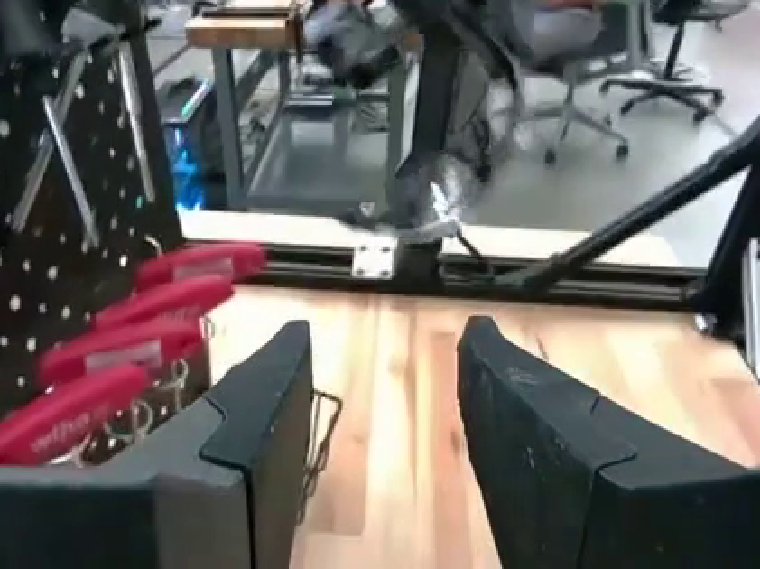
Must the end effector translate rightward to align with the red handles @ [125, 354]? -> No
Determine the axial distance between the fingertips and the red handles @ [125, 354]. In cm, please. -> Something like 14.1 cm.
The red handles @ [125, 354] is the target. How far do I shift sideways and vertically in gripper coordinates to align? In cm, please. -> Shift 10.8 cm left and 8.3 cm down.
